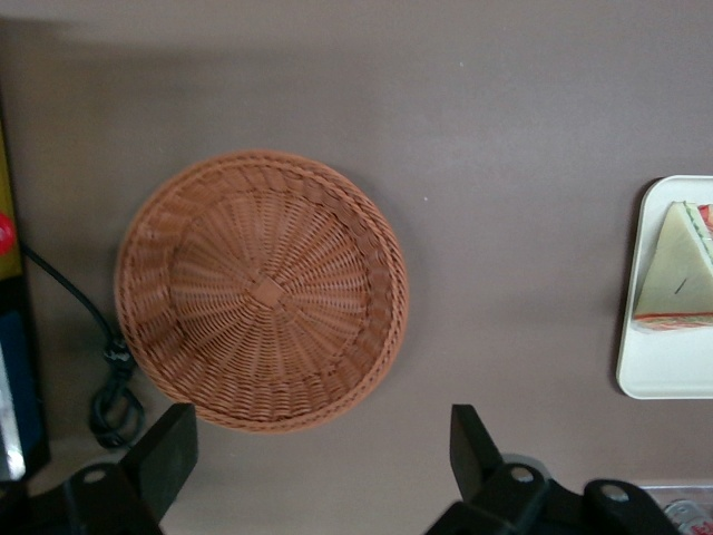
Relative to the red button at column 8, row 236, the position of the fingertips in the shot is lower.
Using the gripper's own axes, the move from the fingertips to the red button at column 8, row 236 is 33.6 cm to the left, 4.4 cm up and 27.7 cm forward.
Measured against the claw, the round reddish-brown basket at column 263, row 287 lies left.
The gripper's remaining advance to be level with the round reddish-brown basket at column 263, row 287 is 31.3 cm.
